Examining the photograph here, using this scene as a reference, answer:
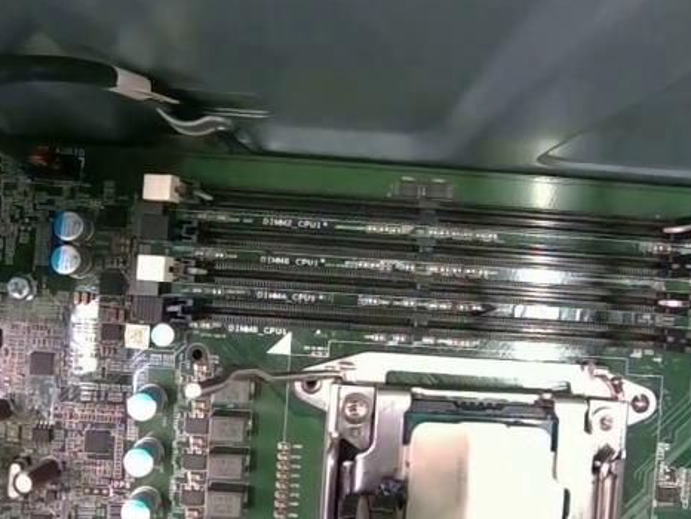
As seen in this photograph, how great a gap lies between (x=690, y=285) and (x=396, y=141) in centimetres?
9.0

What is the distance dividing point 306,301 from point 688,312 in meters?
0.105

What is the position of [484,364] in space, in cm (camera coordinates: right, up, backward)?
(3.9, -3.0, -16.6)

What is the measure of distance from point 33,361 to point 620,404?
0.165 meters

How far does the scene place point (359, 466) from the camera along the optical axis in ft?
0.521

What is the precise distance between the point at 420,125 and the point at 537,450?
9.2 cm

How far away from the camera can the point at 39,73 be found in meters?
0.108

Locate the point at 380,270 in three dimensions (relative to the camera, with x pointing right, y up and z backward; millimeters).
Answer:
(10, -3, -165)

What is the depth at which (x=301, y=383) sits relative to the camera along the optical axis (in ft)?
0.537

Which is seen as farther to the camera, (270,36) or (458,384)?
(458,384)

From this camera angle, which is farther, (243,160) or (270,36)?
(243,160)

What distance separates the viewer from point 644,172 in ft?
0.544

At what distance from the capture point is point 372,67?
110mm

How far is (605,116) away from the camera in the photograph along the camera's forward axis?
12.3 cm

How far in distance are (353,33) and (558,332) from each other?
109 mm

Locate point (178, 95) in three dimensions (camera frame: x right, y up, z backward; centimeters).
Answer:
(-3.8, 3.7, -13.5)

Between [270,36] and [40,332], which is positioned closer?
[270,36]

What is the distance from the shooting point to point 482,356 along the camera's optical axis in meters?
0.166

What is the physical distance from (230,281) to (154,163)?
3.9 cm

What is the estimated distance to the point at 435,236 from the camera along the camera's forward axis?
0.166m

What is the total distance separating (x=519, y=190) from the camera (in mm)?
168
